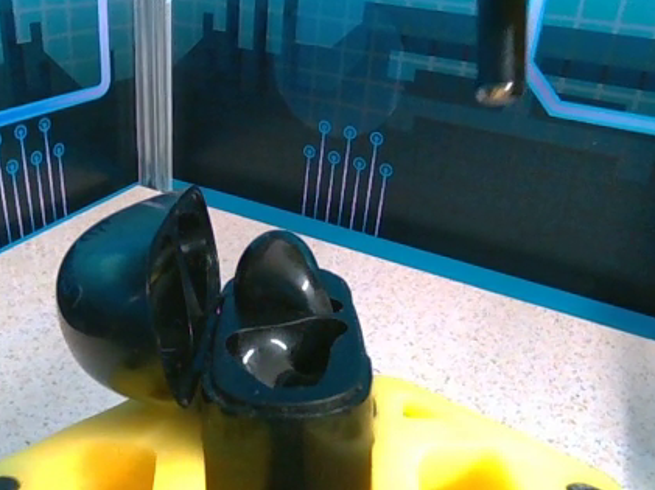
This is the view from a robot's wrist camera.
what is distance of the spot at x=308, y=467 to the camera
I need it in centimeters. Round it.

Estimated at 6 centimeters.

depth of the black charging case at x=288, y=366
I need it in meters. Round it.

Its depth is about 0.08 meters.

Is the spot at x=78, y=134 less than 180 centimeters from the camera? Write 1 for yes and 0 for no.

1

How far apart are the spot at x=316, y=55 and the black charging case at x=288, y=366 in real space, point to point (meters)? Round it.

Just about 0.73 meters.

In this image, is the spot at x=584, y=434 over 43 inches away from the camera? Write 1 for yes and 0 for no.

0

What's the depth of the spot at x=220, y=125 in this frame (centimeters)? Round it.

About 86 centimeters from the camera.

